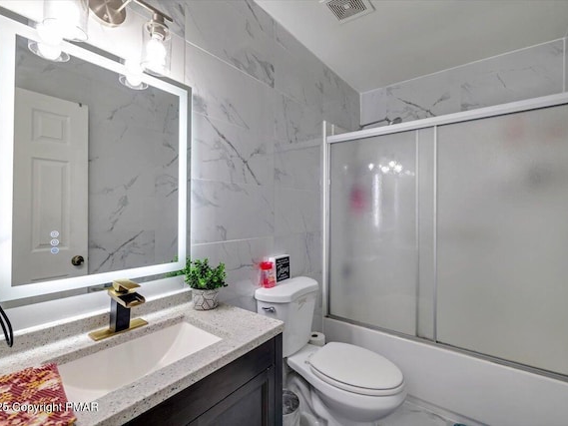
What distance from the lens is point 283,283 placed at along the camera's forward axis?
161cm

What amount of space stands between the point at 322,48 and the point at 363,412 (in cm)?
217

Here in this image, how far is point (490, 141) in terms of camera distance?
1541 mm

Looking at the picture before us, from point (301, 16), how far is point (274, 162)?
34.5 inches

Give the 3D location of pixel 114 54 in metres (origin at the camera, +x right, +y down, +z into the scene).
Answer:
(-0.60, -0.56, 0.99)

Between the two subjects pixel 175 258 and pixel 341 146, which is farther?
pixel 341 146

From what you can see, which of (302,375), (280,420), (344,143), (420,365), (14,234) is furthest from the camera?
(344,143)

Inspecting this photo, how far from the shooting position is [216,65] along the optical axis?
133cm

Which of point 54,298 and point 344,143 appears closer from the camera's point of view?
point 54,298

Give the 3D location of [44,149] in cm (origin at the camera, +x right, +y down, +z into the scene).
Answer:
(-71, -19, 85)

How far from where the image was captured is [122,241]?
3.37 ft

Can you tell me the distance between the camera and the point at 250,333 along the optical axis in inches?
35.9

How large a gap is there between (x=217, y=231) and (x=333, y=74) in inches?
67.5

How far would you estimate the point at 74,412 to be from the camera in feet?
1.81

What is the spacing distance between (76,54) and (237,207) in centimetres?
82

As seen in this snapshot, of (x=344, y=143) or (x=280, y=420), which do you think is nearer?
(x=280, y=420)

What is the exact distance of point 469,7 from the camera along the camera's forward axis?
5.06 ft

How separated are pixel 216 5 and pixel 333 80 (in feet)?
3.96

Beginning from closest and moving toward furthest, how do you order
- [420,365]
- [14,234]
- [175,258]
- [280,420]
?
[14,234]
[280,420]
[175,258]
[420,365]

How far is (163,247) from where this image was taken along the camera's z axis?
114cm

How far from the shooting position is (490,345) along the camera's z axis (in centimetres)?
153

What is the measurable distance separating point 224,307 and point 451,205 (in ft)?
4.69

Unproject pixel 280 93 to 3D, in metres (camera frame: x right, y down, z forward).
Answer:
(-0.02, -0.74, 1.71)
